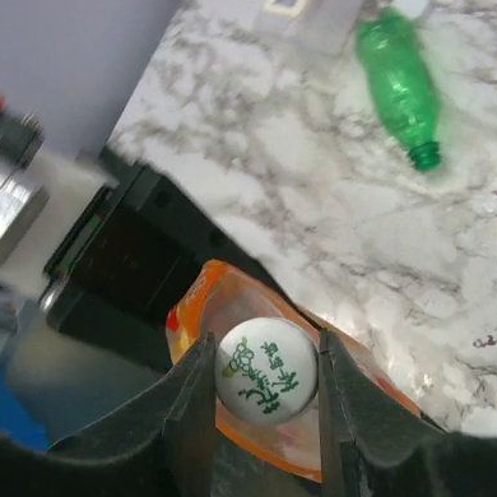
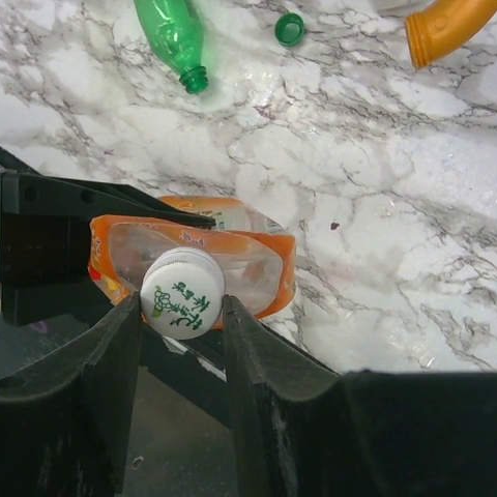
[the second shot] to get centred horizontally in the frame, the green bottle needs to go right.
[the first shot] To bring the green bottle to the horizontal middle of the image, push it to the left.
